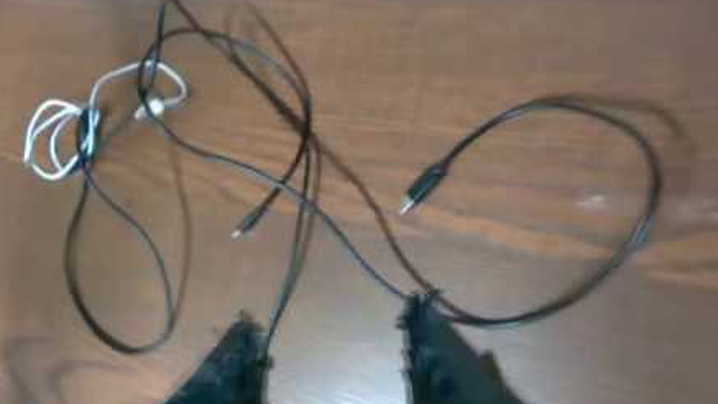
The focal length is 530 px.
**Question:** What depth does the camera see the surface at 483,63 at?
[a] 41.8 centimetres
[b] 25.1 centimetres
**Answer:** a

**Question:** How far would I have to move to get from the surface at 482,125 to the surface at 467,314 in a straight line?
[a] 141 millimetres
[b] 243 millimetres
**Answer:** a

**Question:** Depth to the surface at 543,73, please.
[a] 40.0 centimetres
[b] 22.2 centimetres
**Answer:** a

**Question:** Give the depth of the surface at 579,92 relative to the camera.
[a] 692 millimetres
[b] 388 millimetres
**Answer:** b

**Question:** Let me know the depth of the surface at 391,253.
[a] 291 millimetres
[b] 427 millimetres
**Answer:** b

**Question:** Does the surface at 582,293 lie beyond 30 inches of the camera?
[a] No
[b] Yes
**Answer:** a

